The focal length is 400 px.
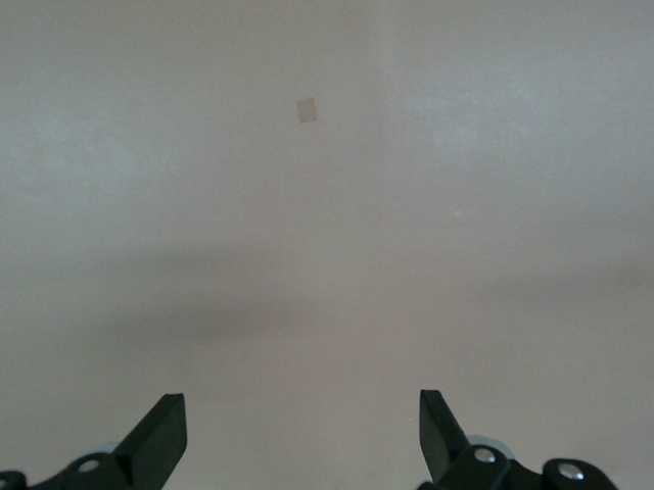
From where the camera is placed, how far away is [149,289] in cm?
54.6

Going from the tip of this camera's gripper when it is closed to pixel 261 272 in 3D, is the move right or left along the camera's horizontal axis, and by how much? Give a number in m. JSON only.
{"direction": "left", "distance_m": 0.084}

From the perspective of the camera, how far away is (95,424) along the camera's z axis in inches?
23.14

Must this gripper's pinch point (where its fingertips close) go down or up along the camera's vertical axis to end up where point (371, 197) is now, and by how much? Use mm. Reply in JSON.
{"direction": "up", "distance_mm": 131}

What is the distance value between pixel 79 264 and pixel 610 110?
730 mm

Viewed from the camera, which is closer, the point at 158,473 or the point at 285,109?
the point at 158,473

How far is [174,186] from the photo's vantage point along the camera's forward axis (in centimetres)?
51.8

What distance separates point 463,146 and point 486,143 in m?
0.03

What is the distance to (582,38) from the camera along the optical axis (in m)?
0.48

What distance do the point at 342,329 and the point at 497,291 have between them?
0.22 metres

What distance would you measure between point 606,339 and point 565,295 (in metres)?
0.10

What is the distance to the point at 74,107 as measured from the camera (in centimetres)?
49.6

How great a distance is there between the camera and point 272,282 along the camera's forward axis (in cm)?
54.7

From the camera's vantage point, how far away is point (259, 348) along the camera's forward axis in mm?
567

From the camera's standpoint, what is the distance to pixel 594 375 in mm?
581

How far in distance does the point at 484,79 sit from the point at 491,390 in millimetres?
435

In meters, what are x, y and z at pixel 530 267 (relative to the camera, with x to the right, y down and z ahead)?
(0.277, 0.026, 0.544)

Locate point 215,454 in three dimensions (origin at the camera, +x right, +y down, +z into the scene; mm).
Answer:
(-177, 315, 603)

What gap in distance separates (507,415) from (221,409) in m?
0.43

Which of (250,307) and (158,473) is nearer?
(158,473)

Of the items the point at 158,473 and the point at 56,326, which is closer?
the point at 158,473

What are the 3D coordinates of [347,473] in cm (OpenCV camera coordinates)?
(2.8, 34.9, 61.3)

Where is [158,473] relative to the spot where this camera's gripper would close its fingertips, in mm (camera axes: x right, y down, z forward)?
(-46, 12, -34)

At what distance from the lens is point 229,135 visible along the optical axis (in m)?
0.51

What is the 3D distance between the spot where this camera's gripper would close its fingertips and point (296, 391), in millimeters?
444
